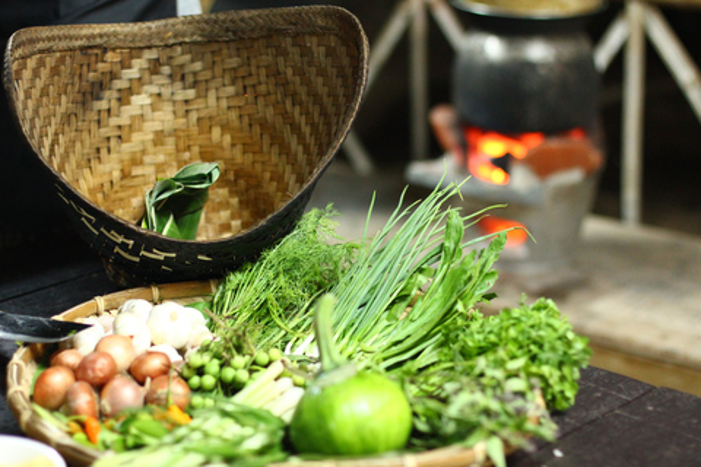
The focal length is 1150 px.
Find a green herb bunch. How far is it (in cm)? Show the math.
Location: (284, 283)
Edge pixels: (221, 333), (336, 215)
Apparent span = √((336 - 221)² + (333 - 215)²) = 165 px
Real span ≈ 13.9 cm
Depth = focal length · real span / apparent span = 1150 · 13.9 / 165 = 96.9 cm
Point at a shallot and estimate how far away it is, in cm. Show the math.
Location: (120, 396)
Edge pixels: (100, 406), (142, 387)
Apparent span = √((142 - 100)² + (406 - 387)²) = 46 px
Real span ≈ 3.3 cm
Depth = focal length · real span / apparent span = 1150 · 3.3 / 46 = 82.5 cm
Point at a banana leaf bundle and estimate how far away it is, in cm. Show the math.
Location: (180, 200)
Edge pixels: (155, 231), (212, 162)
Apparent span = √((212 - 155)² + (231 - 162)²) = 89 px
Real span ≈ 8.0 cm
Depth = focal length · real span / apparent span = 1150 · 8.0 / 89 = 103.4 cm
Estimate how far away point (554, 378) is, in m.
0.806
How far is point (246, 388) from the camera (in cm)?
83.1
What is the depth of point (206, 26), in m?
1.062
